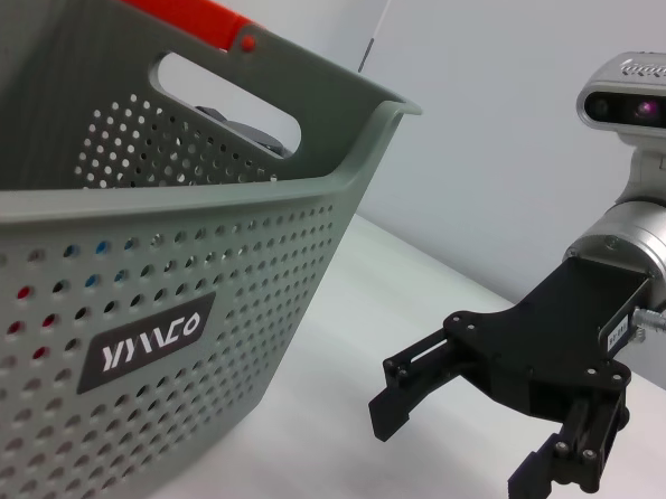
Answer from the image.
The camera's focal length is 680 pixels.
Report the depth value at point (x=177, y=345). About 9.4 inches
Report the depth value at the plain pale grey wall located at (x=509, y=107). About 32.3 inches
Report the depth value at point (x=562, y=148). About 31.9 inches
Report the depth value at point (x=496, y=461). About 18.1 inches
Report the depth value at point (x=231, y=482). About 13.1 inches
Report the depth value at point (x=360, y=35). About 33.0 inches
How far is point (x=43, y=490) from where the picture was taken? About 8.4 inches
